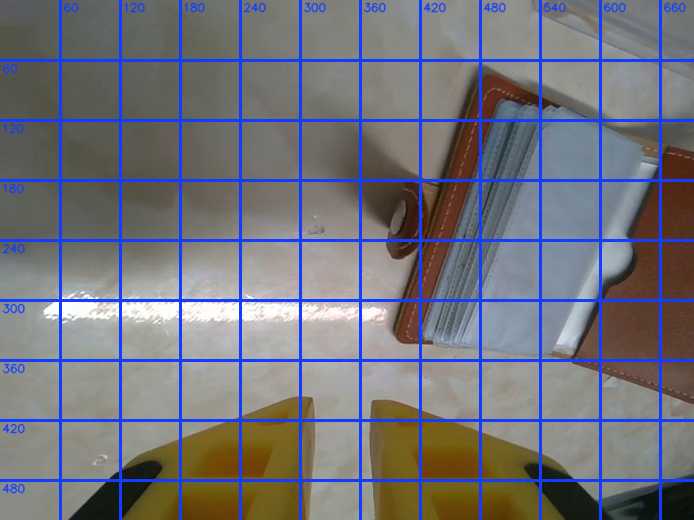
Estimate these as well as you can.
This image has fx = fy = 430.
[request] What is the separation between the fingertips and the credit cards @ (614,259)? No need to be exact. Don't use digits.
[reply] sixteen centimetres
